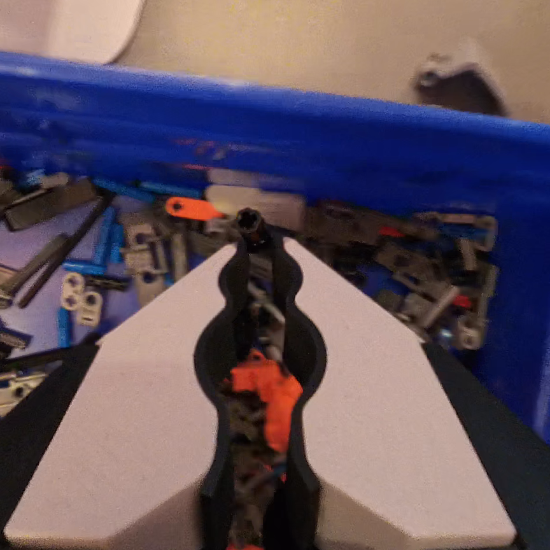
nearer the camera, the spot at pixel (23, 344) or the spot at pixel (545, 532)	The spot at pixel (545, 532).
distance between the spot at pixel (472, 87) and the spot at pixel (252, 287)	13.3 centimetres.
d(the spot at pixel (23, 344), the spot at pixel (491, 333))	19.8 centimetres.
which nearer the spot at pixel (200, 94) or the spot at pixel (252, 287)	The spot at pixel (200, 94).
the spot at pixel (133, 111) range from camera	12.8 centimetres.
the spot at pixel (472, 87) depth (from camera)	23.2 centimetres.
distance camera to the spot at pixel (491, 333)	22.9 centimetres.
